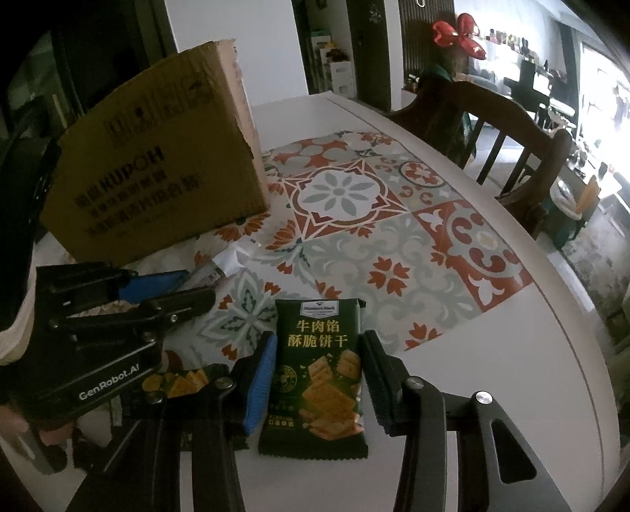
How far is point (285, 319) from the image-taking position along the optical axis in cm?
12.5

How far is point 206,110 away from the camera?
0.385 ft

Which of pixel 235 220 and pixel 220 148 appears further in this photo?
pixel 235 220

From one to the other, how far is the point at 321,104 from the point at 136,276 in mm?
455

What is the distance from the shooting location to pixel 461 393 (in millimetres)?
100

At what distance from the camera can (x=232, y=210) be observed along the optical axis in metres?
0.189

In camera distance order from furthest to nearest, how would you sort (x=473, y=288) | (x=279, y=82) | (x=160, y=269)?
(x=279, y=82), (x=160, y=269), (x=473, y=288)

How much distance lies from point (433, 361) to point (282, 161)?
9.82 inches

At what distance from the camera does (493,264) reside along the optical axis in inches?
5.60

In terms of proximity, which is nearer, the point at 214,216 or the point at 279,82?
the point at 214,216

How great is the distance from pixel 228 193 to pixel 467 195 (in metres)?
0.209

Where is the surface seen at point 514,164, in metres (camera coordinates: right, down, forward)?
(1.719, -0.941, 1.466)

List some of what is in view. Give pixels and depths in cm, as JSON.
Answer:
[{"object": "white table", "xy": [512, 355], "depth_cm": 10.4}, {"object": "dark green cracker packet", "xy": [319, 378], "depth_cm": 10.5}, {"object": "dark wooden chair", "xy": [500, 130], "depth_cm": 26.5}]

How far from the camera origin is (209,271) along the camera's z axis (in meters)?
0.155

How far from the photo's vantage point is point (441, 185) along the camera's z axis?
199 mm

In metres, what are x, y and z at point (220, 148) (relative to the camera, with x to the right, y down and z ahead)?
(-0.068, -0.085, 0.143)

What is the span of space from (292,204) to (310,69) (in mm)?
3635

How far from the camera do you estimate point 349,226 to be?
18.0cm
